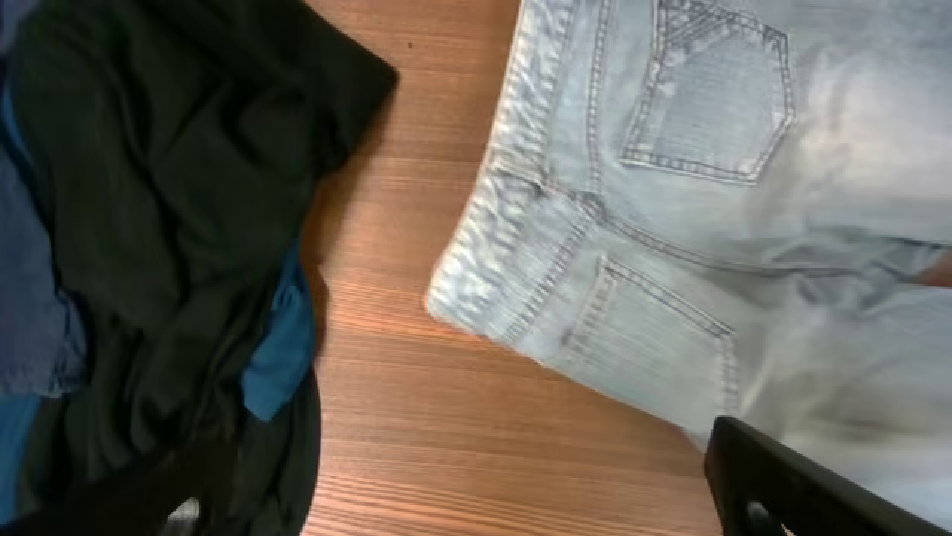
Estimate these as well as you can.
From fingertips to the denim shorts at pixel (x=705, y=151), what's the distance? 31.9 cm.
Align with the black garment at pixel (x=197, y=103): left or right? Left.
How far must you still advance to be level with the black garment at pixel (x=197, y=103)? 22.6 cm.
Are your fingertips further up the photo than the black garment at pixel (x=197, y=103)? No.
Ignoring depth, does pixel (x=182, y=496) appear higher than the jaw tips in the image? No.
